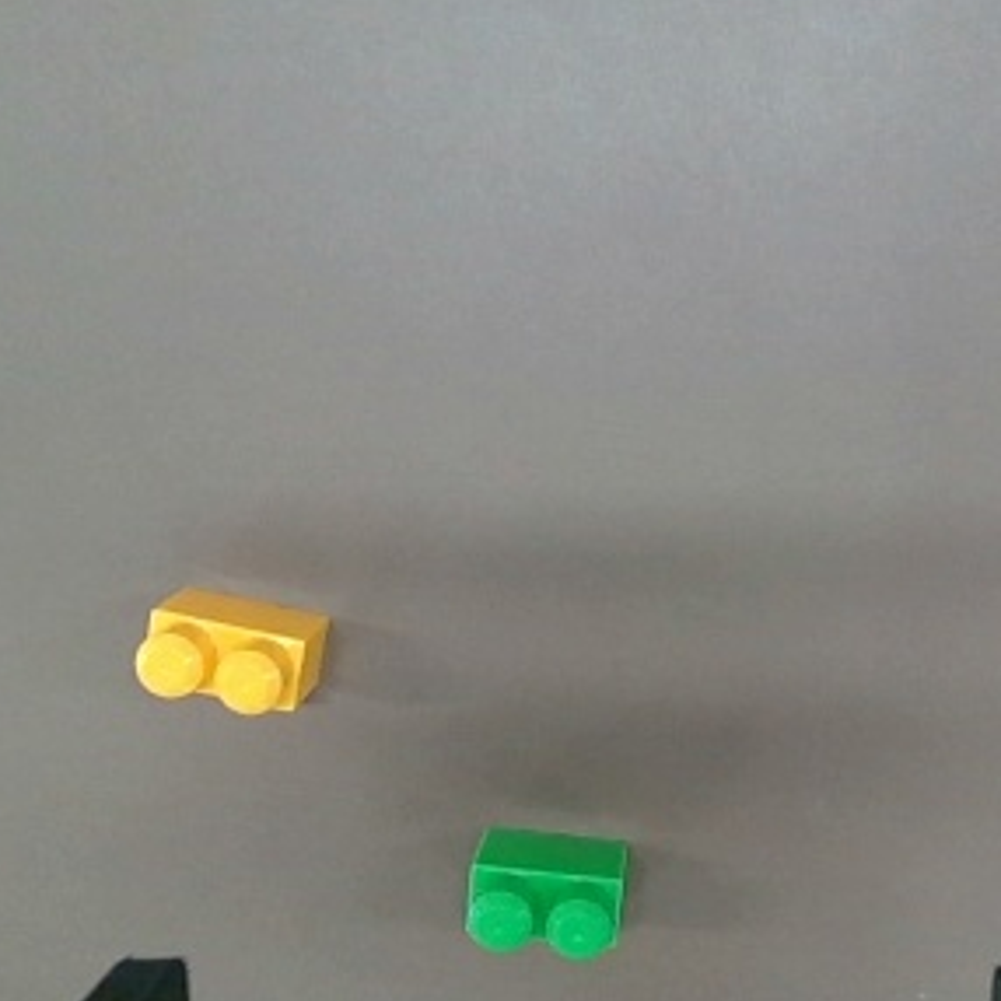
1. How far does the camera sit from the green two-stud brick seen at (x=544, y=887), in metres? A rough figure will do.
0.55
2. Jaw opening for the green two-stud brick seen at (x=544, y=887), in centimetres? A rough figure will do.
6
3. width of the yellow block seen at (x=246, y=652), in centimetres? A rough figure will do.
7
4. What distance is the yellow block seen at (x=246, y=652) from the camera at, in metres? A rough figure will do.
0.52
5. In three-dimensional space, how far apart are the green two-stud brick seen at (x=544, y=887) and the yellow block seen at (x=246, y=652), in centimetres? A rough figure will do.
15
